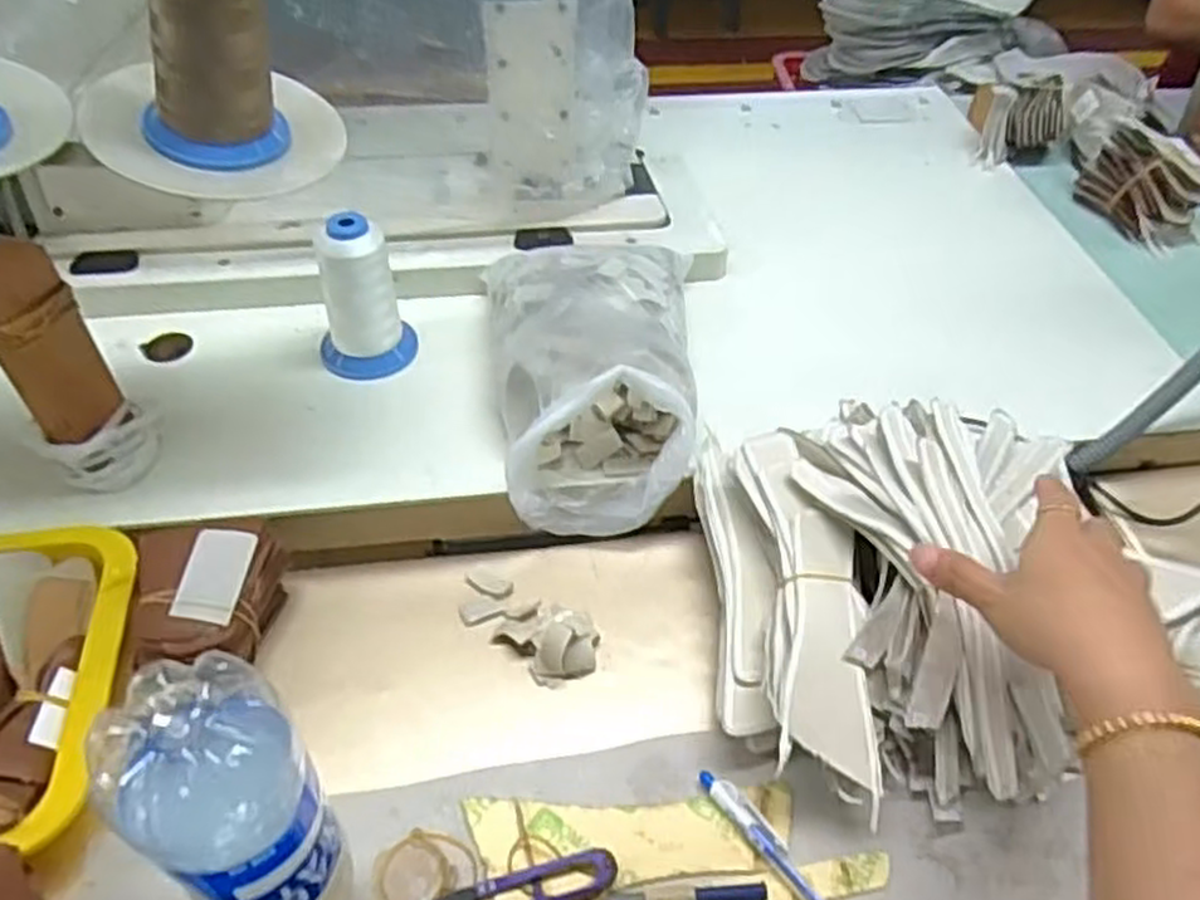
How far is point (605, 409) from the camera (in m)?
0.585
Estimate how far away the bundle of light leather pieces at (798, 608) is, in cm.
53.2
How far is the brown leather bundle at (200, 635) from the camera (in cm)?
51.4
